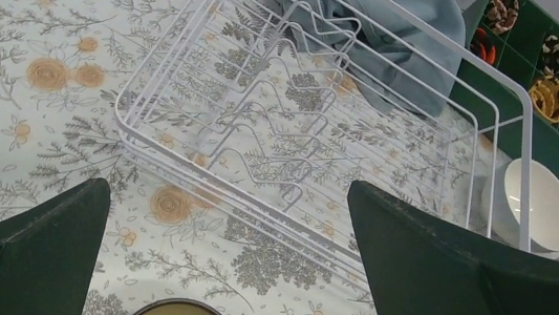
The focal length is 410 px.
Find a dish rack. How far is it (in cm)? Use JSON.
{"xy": [259, 125], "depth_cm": 48.1}
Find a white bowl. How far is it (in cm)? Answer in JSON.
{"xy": [551, 207], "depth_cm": 52.9}
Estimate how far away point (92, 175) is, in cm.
39.2
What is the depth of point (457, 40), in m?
0.524
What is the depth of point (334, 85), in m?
0.547
